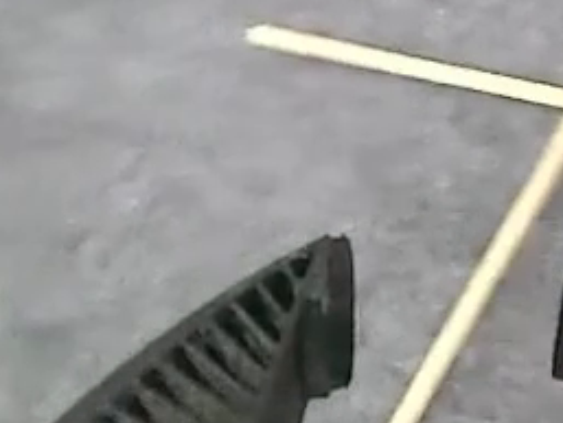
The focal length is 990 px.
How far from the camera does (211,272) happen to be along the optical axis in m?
0.288

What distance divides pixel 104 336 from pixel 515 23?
0.148 m

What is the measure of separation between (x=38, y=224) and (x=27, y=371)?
1.59 inches

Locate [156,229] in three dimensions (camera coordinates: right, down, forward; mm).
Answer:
(-35, 5, 292)

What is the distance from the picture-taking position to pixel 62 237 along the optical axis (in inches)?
11.66

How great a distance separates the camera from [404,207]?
0.926 ft

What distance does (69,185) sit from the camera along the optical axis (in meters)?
0.299

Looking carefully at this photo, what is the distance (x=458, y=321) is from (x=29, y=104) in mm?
141

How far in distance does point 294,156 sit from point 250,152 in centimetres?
1.3

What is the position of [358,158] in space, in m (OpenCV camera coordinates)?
(0.022, -0.015, 0.287)

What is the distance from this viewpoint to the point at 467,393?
0.887 ft

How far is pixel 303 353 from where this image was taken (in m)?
0.119

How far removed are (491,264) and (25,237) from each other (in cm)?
13.3

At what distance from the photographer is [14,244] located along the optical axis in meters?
0.298

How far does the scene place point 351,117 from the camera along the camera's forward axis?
0.289m

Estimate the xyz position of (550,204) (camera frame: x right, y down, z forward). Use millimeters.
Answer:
(76, -1, 275)

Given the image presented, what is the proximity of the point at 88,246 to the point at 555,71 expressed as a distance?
144mm

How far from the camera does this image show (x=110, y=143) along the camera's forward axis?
0.982 ft
